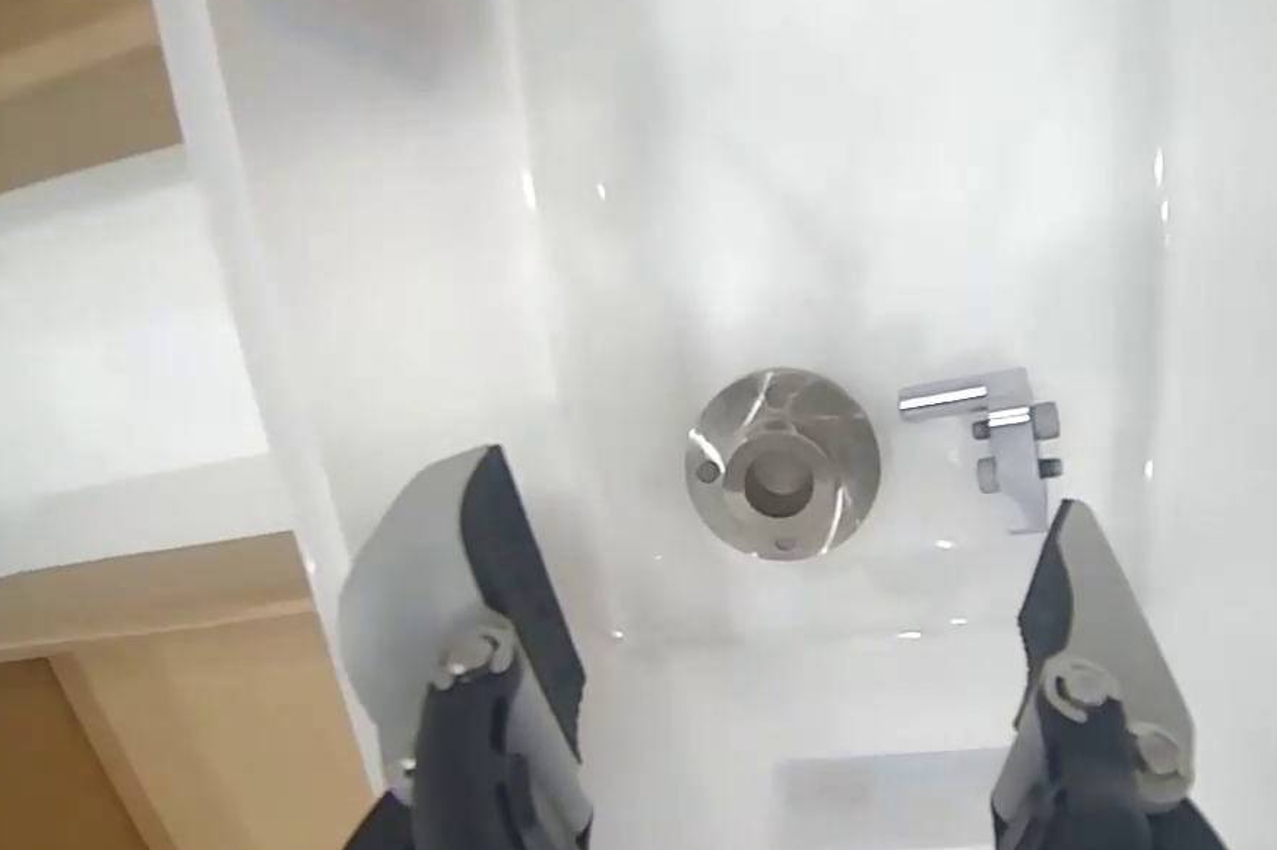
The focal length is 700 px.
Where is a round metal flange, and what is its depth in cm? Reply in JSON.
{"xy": [779, 453], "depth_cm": 18.9}
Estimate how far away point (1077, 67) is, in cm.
16.6
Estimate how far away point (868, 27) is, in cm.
16.7
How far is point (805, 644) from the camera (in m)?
0.22
